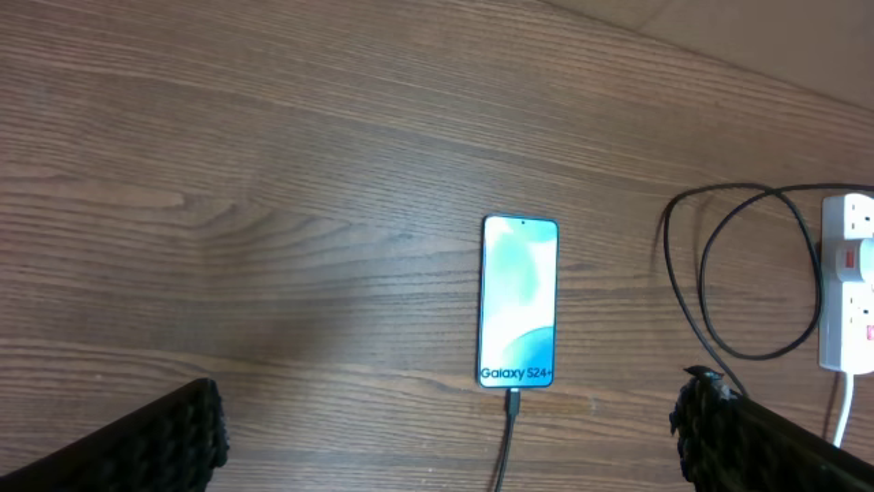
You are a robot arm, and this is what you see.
The phone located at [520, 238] is located thirteen inches from the end effector's fingertips.
